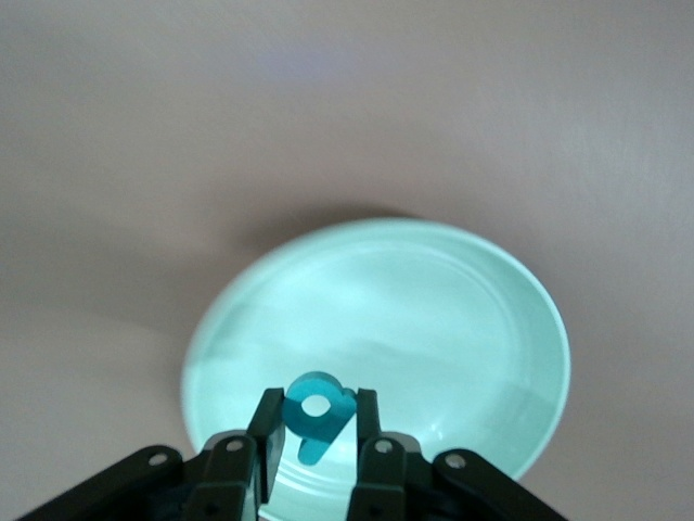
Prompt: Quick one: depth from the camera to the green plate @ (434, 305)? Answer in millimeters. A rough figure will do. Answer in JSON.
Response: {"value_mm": 222}

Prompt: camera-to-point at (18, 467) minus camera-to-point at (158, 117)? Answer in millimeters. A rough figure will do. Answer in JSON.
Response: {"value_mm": 61}

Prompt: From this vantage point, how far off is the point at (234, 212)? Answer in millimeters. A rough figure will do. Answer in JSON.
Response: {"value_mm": 201}

